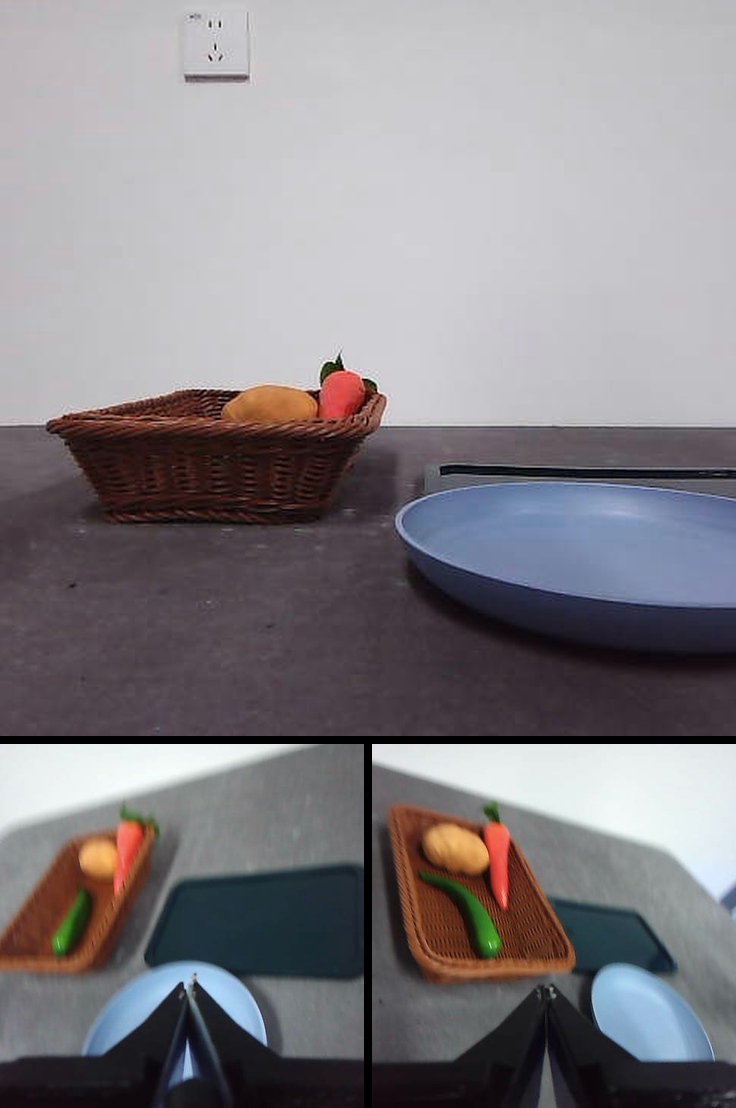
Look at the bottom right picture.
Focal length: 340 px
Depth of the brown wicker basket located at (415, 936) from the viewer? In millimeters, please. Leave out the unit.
322
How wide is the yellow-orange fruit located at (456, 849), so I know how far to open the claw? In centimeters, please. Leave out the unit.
6.4
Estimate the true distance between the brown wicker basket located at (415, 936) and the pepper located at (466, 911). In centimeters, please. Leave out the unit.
11.3
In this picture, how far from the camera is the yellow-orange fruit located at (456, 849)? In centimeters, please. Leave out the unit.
46.7
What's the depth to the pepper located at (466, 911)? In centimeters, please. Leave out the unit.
43.0
